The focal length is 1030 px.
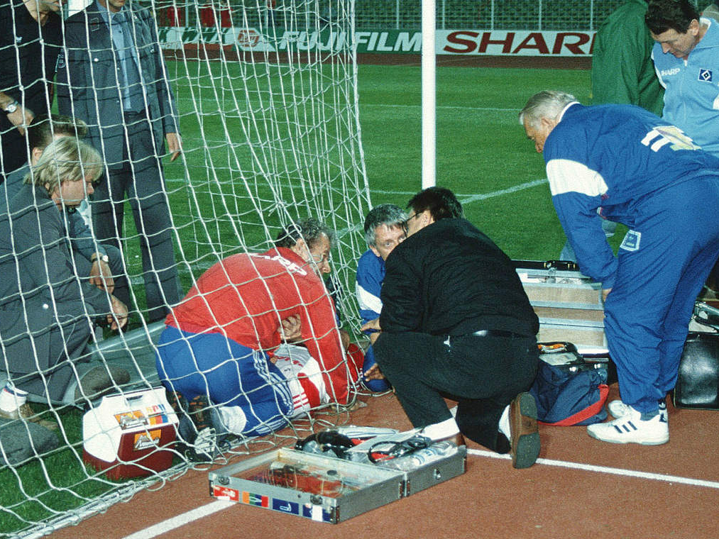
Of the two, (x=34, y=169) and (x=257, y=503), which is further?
(x=34, y=169)

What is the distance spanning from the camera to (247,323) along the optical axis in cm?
453

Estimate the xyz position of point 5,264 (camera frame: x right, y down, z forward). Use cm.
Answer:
(-159, -2, 461)

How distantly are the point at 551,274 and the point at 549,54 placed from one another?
2262 cm

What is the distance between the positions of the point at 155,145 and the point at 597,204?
8.72ft

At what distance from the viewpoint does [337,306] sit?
597 centimetres

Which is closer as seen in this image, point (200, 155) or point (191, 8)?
point (191, 8)

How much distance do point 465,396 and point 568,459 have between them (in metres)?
0.51

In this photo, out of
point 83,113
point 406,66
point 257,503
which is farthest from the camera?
point 406,66

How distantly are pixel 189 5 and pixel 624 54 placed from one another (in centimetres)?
241

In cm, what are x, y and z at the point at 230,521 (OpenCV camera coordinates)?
(-47, 92, 375)

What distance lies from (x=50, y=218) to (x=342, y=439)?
67.1 inches

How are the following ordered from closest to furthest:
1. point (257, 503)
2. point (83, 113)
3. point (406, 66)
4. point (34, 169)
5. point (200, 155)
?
point (257, 503) → point (34, 169) → point (83, 113) → point (200, 155) → point (406, 66)

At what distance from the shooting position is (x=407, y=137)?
14.0 meters

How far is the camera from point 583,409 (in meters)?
4.72

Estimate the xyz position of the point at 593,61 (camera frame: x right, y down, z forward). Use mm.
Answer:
(1379, -1226, 6026)

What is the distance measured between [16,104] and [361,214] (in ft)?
7.06

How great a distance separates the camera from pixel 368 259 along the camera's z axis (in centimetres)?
526

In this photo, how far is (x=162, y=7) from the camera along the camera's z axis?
17.4 ft

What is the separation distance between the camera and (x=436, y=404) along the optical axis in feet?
14.3

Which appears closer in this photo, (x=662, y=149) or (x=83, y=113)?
(x=662, y=149)

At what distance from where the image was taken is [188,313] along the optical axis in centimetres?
455

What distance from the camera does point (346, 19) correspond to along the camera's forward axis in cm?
613
